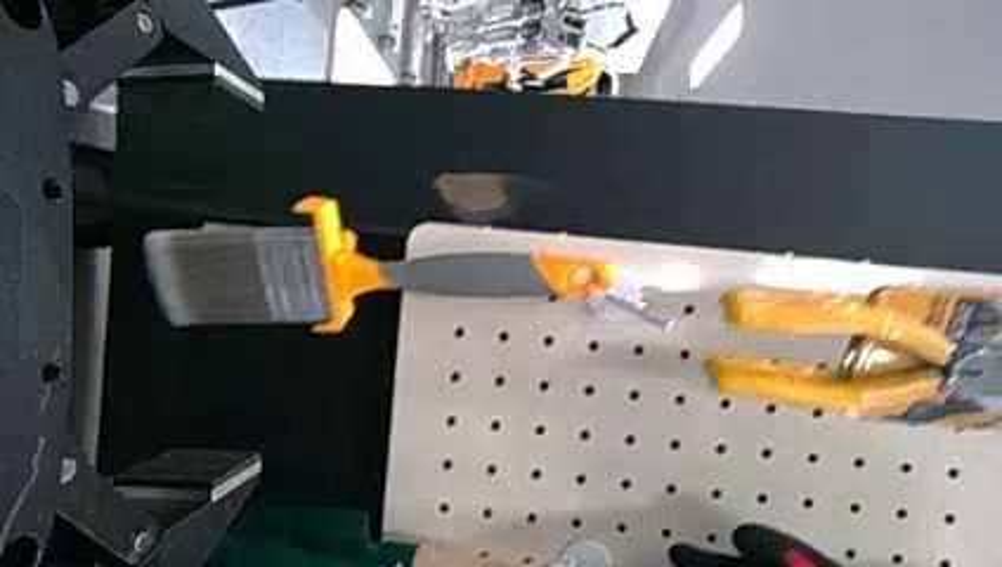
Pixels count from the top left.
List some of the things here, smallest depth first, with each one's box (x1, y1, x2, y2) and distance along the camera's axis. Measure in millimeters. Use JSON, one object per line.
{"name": "yellow-handled pliers", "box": [707, 288, 1002, 421], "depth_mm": 229}
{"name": "orange and gray paintbrush", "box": [144, 196, 617, 333], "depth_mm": 263}
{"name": "white pegboard", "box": [385, 224, 1002, 567], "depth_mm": 333}

